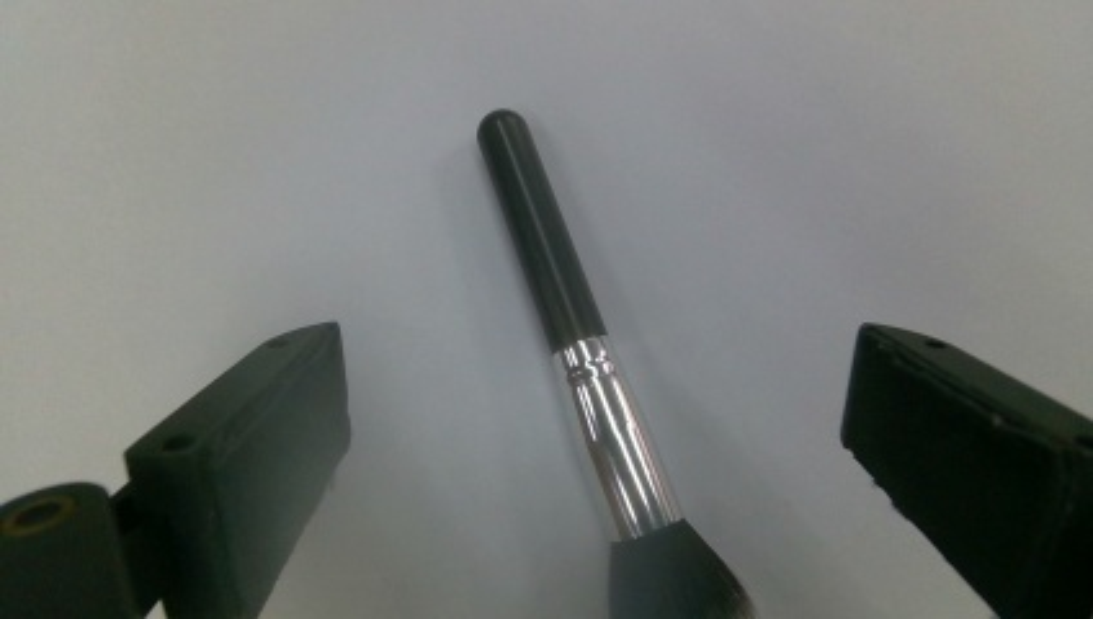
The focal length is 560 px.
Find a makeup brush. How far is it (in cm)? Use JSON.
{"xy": [674, 581], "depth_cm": 12.7}
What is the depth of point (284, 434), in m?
0.077
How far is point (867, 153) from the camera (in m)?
0.176
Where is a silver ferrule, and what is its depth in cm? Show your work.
Location: (643, 504)
Endpoints: (577, 342), (652, 528)
Apparent size = sqrt((652 - 577)^2 + (528 - 342)^2) = 201 px
True size ≈ 5.0 cm
Depth = focal length * true size / apparent size = 560 * 5.0 / 201 = 13.9 cm
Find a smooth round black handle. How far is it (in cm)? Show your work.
Location: (570, 318)
Endpoints: (511, 236), (560, 219)
Apparent size = sqrt((560 - 511)^2 + (236 - 219)^2) = 52 px
True size ≈ 1.5 cm
Depth = focal length * true size / apparent size = 560 * 1.5 / 52 = 16.2 cm
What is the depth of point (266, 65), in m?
0.197
